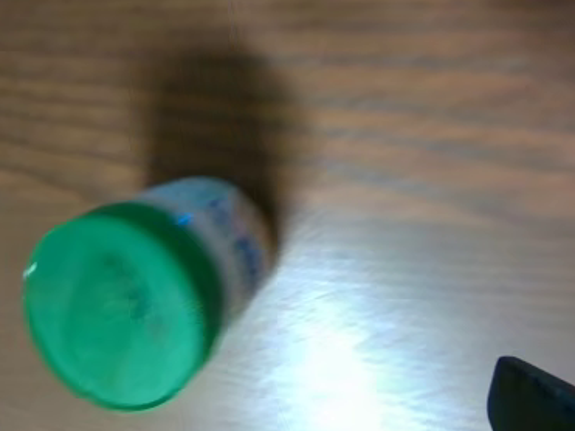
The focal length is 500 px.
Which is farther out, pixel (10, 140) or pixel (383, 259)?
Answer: Pixel (10, 140)
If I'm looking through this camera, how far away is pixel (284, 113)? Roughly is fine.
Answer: 0.21 metres
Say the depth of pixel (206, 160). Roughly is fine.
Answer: 0.22 metres
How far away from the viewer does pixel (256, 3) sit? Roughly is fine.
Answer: 0.20 metres
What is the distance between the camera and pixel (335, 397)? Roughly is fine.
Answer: 0.23 metres
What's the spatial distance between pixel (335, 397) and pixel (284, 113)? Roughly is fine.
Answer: 0.13 metres
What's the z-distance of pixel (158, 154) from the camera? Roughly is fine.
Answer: 0.23 metres
